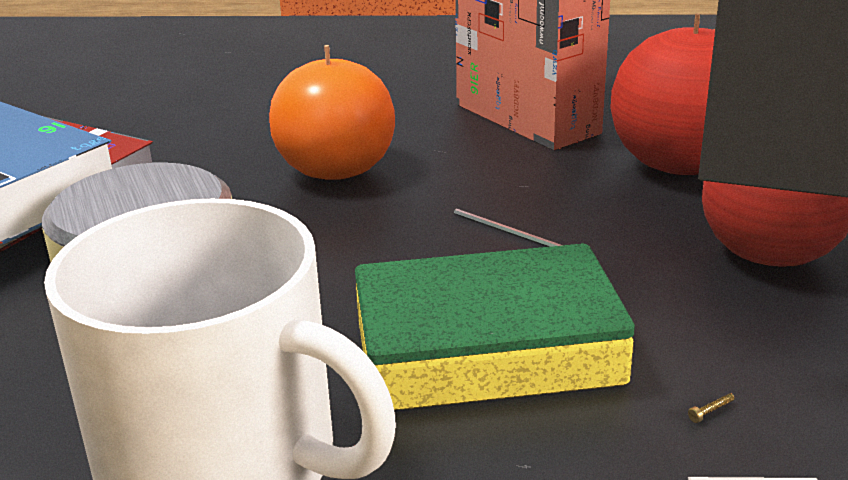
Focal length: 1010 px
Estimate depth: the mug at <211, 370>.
295 millimeters.
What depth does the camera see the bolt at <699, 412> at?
364 millimeters.
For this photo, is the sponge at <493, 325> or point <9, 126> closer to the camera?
The sponge at <493, 325>.
